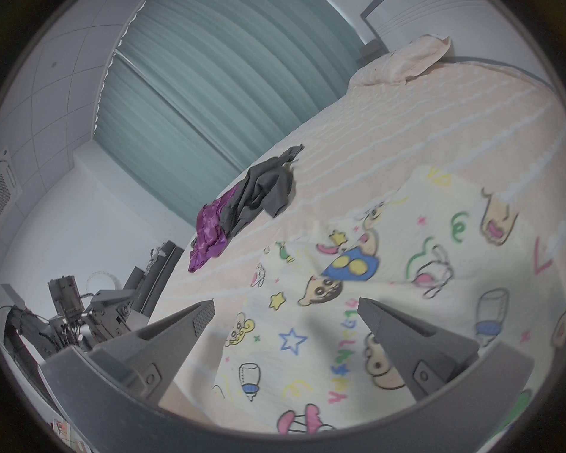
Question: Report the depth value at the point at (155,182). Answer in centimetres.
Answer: About 188.8 centimetres.

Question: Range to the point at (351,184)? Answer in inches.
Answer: About 9.5 inches.

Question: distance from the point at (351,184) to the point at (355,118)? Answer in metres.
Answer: About 0.352 metres.

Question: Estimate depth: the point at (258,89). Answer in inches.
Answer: About 42.7 inches.

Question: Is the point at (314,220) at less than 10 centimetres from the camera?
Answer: No.

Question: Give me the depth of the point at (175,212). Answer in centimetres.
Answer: About 230.1 centimetres.

